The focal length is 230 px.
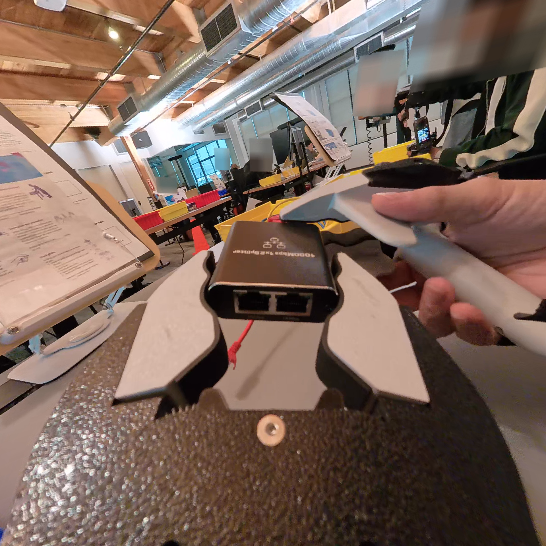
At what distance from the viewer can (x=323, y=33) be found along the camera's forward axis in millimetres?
4181

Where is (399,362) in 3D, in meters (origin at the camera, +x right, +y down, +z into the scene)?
(0.037, 0.026, 0.067)

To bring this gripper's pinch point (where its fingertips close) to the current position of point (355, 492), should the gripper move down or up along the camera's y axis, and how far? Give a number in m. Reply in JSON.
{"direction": "down", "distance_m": 0.050}

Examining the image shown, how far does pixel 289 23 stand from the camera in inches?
151.45

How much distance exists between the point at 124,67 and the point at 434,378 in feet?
19.593

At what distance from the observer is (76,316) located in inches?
101.64

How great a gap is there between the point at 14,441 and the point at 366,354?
43.1 cm

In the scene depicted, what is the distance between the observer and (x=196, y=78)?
3889 mm

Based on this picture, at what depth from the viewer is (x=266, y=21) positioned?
2988 mm

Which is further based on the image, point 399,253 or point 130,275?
point 130,275

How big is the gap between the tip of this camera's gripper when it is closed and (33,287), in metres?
0.412

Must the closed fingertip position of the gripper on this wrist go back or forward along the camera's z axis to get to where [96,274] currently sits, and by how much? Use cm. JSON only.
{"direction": "forward", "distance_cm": 25.9}

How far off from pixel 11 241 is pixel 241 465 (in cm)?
51.5

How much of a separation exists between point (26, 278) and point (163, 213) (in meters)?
1.717

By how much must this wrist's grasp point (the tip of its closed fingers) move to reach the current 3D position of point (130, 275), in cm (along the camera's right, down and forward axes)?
(-27.1, 1.6, 29.5)

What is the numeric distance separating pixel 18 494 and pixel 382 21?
6.491 meters

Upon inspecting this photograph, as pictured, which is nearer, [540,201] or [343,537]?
[343,537]

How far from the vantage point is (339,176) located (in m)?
0.830

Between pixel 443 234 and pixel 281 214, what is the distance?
11.1 centimetres

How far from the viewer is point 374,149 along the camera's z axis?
4.749m

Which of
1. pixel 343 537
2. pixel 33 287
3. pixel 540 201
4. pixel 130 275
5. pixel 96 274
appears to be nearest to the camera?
pixel 343 537

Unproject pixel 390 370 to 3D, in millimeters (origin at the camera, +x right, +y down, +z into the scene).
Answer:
(34, 28, 65)

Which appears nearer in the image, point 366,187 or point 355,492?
point 355,492

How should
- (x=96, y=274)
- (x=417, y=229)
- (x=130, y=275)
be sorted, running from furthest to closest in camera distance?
(x=130, y=275) > (x=96, y=274) > (x=417, y=229)

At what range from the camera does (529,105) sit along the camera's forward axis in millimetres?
554

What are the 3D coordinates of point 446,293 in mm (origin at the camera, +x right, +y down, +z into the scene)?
(93, 11, 123)

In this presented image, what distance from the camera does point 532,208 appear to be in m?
0.114
